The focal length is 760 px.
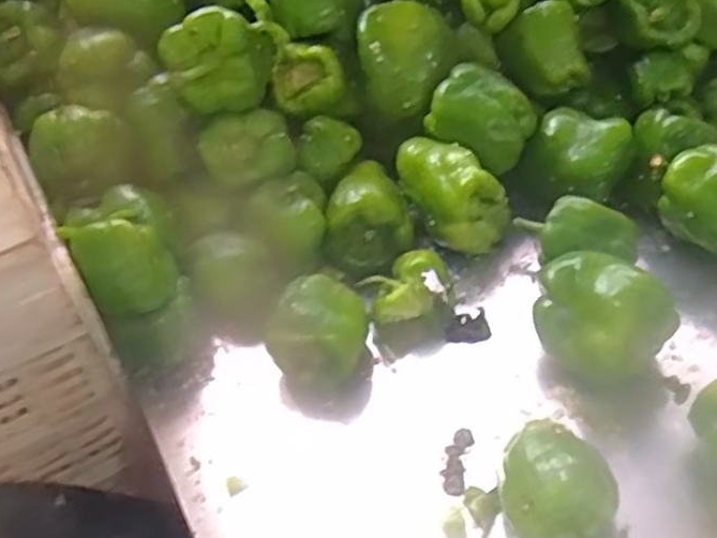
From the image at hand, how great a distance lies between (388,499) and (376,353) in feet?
0.45

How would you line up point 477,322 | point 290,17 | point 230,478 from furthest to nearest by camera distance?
point 290,17, point 477,322, point 230,478

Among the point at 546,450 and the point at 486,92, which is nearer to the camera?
the point at 546,450

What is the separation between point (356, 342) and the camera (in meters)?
0.61

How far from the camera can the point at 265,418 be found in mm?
606

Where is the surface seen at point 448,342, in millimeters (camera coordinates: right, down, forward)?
(76, 62, 641)

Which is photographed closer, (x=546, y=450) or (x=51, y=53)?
(x=546, y=450)

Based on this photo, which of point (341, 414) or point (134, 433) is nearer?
point (341, 414)

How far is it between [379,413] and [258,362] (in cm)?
11.0

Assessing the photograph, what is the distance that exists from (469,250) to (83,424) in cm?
35.9

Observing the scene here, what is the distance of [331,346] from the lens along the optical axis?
23.29 inches

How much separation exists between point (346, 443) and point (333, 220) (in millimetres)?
194

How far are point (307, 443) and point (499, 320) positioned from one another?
0.19 meters

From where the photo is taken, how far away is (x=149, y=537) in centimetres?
63.4

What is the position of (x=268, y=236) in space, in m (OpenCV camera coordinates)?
(-0.078, -0.029, 0.684)

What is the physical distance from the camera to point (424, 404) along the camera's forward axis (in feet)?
1.99

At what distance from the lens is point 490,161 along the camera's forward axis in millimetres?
706

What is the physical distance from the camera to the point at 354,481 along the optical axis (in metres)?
0.56

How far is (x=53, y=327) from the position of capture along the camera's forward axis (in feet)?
1.92

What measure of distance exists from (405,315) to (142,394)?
0.22 meters

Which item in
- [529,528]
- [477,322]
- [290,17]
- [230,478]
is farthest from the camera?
[290,17]

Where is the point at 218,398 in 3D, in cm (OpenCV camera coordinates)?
(-11.0, 10.2, 62.3)

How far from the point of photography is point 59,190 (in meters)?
0.69
